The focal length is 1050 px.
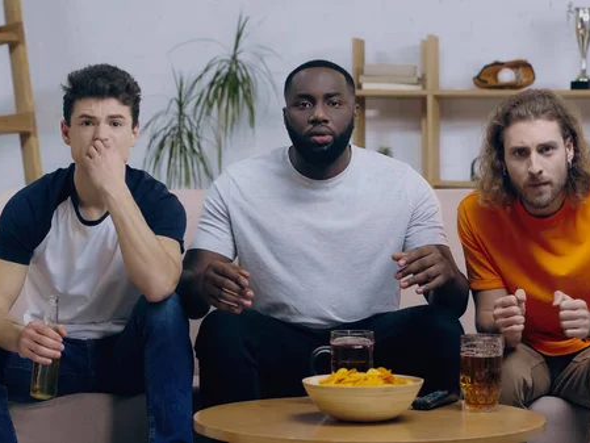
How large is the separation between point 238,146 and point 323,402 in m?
3.00

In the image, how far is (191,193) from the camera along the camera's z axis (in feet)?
9.65

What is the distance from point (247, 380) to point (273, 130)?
2.60 m

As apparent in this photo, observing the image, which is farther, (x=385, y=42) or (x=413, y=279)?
(x=385, y=42)

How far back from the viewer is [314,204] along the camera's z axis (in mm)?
2603

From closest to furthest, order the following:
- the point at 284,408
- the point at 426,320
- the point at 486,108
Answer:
the point at 284,408 → the point at 426,320 → the point at 486,108

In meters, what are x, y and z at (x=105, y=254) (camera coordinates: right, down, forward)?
(-0.44, 0.08, 2.43)

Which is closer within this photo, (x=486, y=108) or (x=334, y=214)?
(x=334, y=214)

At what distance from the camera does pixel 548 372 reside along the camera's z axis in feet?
7.82

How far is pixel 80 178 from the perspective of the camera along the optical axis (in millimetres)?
2461

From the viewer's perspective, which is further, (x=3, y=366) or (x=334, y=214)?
(x=334, y=214)

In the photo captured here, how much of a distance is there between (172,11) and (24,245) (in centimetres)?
260

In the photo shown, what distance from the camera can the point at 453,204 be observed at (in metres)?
2.91

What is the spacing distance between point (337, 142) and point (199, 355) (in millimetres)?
622

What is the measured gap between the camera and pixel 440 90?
4.52m

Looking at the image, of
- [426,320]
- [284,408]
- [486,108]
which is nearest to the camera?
[284,408]

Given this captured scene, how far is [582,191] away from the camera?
2416mm

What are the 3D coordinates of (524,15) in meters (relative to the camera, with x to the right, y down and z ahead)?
(1.02, -0.92, 4.65)

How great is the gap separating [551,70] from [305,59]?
1.10 m

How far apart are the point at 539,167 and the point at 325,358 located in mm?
654

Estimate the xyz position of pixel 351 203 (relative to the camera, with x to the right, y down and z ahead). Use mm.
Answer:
(140, -46, 2599)

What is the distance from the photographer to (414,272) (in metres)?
2.33

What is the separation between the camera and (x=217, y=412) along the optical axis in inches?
76.8
